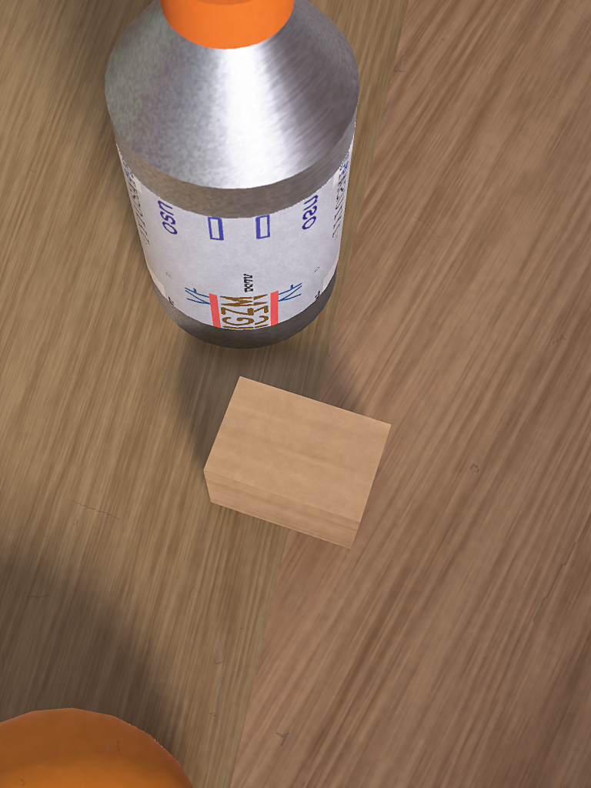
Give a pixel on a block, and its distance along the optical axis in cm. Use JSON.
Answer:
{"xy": [295, 462], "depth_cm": 26.6}

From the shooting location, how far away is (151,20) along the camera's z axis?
8.69 inches

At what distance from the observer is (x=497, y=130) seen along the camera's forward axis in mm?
349

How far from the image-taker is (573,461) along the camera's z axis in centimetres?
30.4

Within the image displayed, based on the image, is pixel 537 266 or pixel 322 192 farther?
pixel 537 266

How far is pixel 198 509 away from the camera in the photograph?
0.296 m

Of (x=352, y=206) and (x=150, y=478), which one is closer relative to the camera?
(x=150, y=478)

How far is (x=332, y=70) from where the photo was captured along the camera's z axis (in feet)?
0.751

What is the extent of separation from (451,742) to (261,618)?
65 mm

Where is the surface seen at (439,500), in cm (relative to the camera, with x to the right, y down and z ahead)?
(4.5, 3.3, 29.8)

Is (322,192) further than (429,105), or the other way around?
(429,105)

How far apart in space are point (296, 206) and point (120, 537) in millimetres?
116

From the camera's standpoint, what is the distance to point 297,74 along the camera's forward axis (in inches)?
8.66

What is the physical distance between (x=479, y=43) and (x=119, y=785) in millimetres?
288

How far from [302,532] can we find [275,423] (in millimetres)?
42

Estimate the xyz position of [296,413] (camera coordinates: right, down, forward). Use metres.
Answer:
(0.000, 0.006, 0.271)

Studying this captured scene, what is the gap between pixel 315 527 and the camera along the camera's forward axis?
0.282 meters

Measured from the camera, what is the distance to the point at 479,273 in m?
0.328
